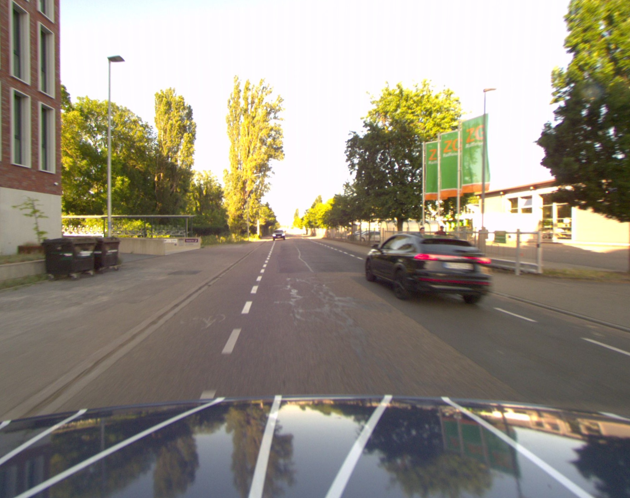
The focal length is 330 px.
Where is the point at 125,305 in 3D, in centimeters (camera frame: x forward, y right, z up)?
(686, -424, -127)

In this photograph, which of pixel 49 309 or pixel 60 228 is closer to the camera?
pixel 49 309

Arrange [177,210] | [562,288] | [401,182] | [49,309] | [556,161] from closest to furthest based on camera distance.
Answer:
[49,309]
[562,288]
[556,161]
[401,182]
[177,210]

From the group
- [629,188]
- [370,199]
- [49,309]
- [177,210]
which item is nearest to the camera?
[49,309]

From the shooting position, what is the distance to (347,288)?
9.01 metres

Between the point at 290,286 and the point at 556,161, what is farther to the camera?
the point at 556,161

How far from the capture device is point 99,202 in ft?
132

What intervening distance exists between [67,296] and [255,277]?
5.62m

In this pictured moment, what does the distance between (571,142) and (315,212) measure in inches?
2237

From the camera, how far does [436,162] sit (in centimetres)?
2036

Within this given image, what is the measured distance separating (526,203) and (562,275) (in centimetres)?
3440

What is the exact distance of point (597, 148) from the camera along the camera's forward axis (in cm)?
1224

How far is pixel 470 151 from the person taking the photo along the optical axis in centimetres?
1635

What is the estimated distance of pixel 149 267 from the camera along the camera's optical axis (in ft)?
46.9

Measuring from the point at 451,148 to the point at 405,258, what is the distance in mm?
13126

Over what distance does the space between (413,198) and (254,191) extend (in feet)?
128

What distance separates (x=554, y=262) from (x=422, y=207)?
8912mm

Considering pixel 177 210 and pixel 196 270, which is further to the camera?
pixel 177 210

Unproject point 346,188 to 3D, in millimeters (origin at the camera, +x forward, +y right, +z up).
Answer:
(40731, 3530, 7495)

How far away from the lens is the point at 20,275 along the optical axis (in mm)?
8528

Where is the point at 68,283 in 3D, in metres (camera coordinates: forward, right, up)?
(9.53, -7.87, -1.11)

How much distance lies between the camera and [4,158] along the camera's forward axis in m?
10.8

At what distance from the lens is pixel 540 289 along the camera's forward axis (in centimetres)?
1001
